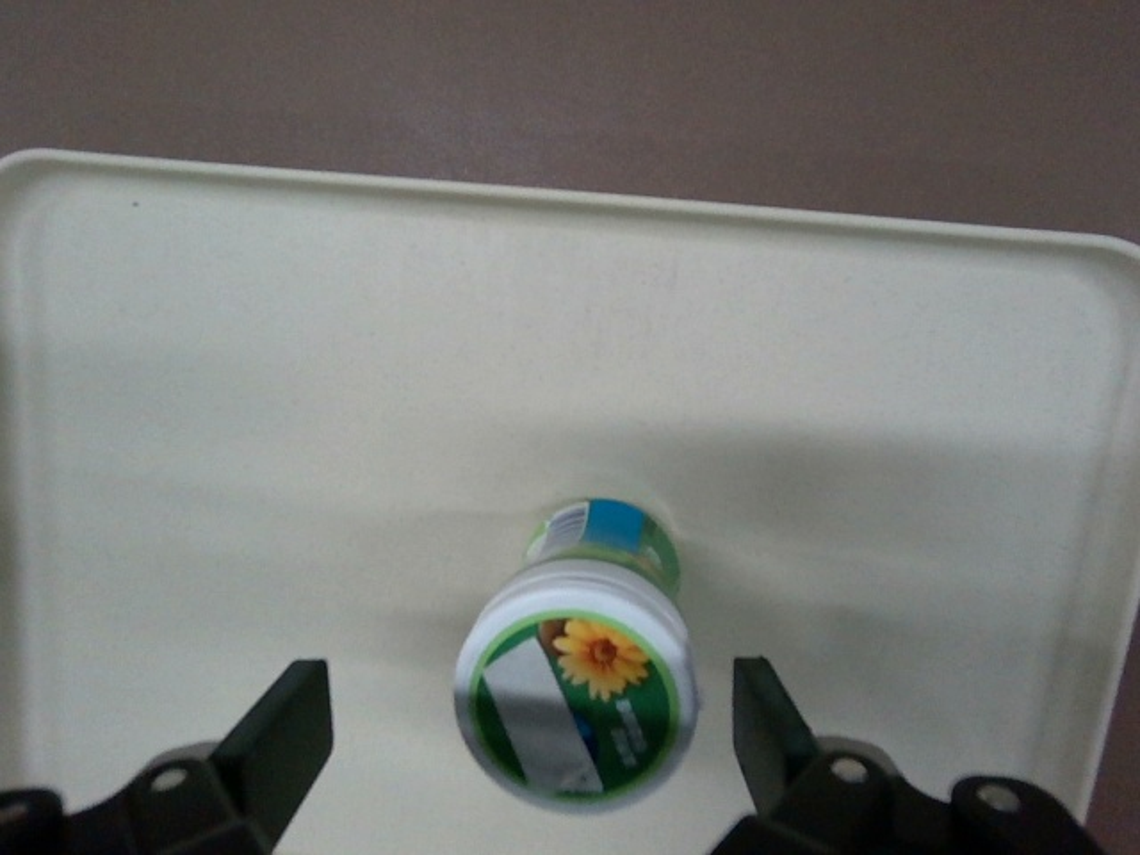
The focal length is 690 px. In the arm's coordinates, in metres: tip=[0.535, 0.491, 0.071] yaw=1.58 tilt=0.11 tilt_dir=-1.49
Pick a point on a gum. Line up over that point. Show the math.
Gum: at (578, 688)
Spot straight below the gripper: (535, 664)
Error right in the image ~ 0.012 m
Error up in the image ~ 0.001 m
Image right, in the arm's axes = (cos(yaw), sin(yaw)) = (cos(1.58), sin(1.58)) = (-0.009, 1.000)
Image up, in the arm's axes = (-sin(yaw), cos(yaw)) = (-1.000, -0.009)
Move = error right * image right + error up * image up = 0.012 * (-0.009, 1.000) + 0.001 * (-1.000, -0.009) = (-0.001, 0.012) m
Goal = tip + move = (0.535, 0.491) + (-0.001, 0.012) = (0.534, 0.503) m
Length of the move = sqrt((-0.001)**2 + 0.012**2) = 0.012 m
Lined up before the move (within 0.02 m)? 0.012 < 0.02, so yes
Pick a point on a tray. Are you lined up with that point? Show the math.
Tray: at (214, 410)
Spot straight below the gripper: (535, 664)
Error right in the image ~ -0.125 m
Error up in the image ~ 0.051 m
Image right, in the arm's axes = (cos(yaw), sin(yaw)) = (cos(1.58), sin(1.58)) = (-0.009, 1.000)
Image up, in the arm's axes = (-sin(yaw), cos(yaw)) = (-1.000, -0.009)
Move = error right * image right + error up * image up = -0.125 * (-0.009, 1.000) + 0.051 * (-1.000, -0.009) = (-0.050, -0.125) m
Goal = tip + move = (0.535, 0.491) + (-0.050, -0.125) = (0.485, 0.366) m
Length of the move = sqrt((-0.050)**2 + (-0.125)**2) = 0.135 m
Lined up (within 0.02 m)? 0.135 >= 0.02, so no
